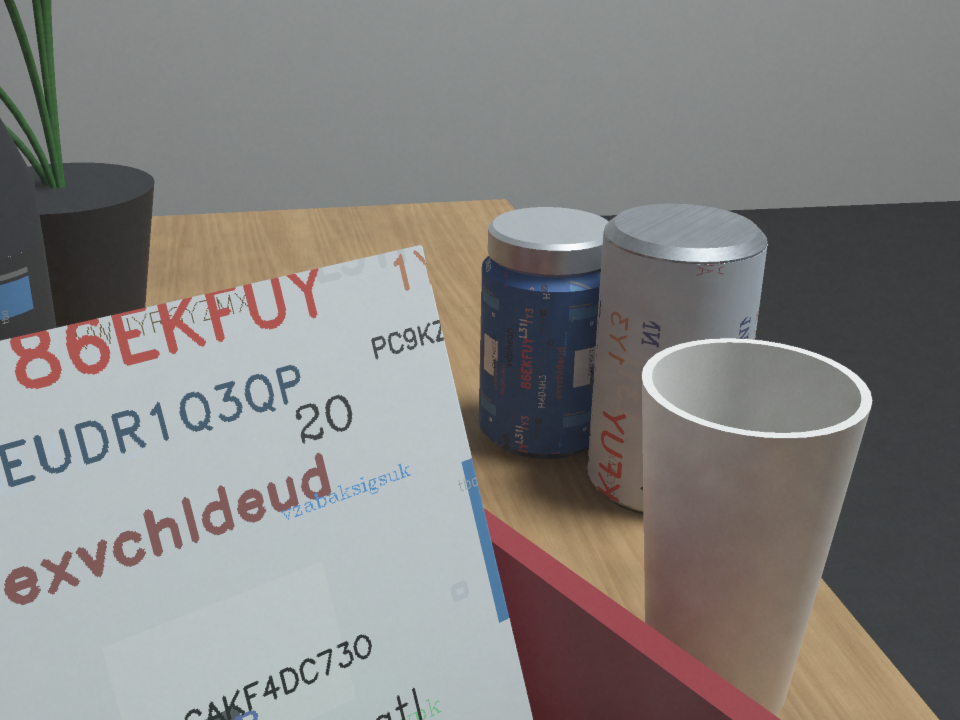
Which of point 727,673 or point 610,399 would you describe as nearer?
point 727,673

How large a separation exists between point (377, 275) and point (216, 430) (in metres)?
0.056

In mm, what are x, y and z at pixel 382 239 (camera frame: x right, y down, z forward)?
(-69, -86, 815)

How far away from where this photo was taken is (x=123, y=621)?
243 mm

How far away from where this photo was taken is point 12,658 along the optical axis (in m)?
0.230

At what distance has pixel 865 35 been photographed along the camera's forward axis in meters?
3.152

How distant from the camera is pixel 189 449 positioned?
253 mm

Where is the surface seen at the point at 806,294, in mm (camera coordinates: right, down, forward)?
(772, -155, 2703)

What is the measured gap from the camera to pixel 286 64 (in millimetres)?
2891

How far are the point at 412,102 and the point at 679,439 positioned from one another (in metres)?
2.760

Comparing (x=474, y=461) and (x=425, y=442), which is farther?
(x=474, y=461)

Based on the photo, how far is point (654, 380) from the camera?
0.359 meters

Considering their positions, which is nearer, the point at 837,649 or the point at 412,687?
the point at 412,687

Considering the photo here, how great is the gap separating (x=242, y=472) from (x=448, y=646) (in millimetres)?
72

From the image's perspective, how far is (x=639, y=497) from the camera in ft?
1.591

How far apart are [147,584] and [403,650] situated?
0.067 meters

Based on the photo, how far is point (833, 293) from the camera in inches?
106.76
